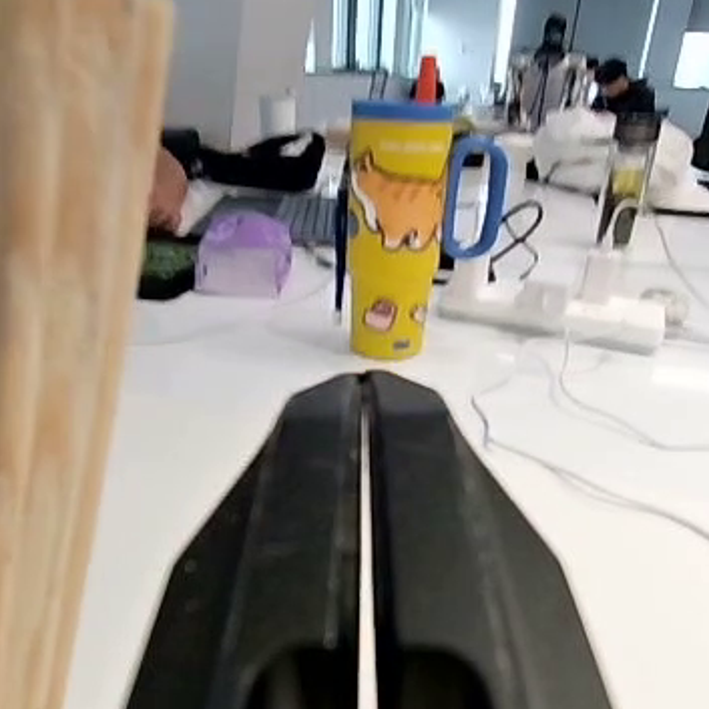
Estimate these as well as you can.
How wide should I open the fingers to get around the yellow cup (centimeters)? 7.6 cm
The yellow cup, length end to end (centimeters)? 20.6 cm
